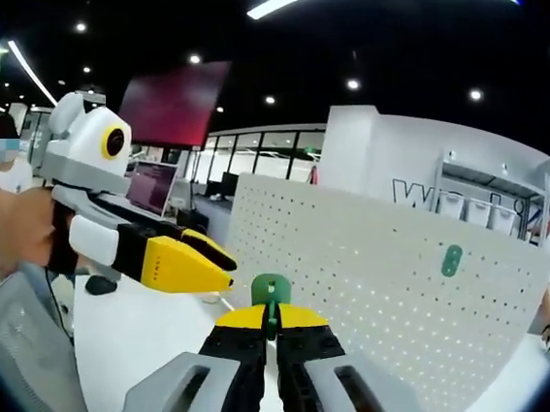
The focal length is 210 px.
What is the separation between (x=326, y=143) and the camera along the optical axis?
2817 mm

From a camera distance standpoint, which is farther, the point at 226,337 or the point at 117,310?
the point at 117,310

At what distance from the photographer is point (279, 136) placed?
448.4 cm

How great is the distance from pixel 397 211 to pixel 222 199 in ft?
9.145

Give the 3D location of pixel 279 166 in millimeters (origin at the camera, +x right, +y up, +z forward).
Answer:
(106, 856, 4367)

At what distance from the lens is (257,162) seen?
487.1 centimetres

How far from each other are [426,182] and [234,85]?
12.568 feet

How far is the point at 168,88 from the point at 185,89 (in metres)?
0.105

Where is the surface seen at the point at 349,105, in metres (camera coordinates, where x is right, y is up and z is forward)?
(1.113, 1.504, 2.652)

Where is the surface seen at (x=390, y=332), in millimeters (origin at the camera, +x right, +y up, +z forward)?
(184, -198, 241)

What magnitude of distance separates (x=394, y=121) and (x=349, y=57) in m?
1.086

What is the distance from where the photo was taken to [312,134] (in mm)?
3854

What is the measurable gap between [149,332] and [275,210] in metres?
0.393

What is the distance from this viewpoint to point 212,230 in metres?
2.532

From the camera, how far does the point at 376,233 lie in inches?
11.29

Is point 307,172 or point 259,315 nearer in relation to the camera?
point 259,315

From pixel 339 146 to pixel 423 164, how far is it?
1.185 meters

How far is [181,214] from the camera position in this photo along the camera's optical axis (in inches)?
101.89

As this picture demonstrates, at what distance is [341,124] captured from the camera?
2.670 meters

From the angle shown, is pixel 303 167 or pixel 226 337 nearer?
pixel 226 337

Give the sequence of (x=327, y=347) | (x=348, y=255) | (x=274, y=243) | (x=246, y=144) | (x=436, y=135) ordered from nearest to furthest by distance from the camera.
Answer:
1. (x=327, y=347)
2. (x=348, y=255)
3. (x=274, y=243)
4. (x=436, y=135)
5. (x=246, y=144)

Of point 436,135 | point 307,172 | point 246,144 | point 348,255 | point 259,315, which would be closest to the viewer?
point 259,315

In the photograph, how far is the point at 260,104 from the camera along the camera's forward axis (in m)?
4.146
